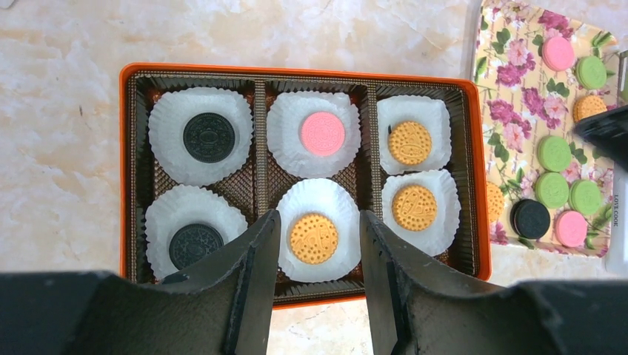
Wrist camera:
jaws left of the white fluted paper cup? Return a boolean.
False
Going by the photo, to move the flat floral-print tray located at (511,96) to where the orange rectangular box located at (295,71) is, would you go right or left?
Left
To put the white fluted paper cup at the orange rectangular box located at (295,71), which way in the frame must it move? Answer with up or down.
Up
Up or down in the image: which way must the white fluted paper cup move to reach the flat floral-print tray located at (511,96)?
Up
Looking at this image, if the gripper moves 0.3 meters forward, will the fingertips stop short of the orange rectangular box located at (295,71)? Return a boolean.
False
